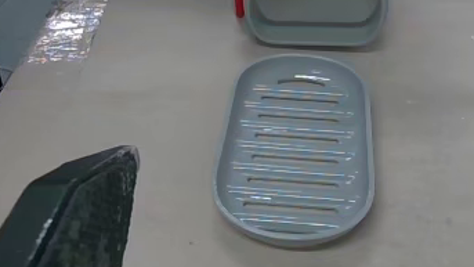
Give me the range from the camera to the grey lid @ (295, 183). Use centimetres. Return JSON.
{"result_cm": 21.1}
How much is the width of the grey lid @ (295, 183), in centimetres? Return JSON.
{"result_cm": 6.2}
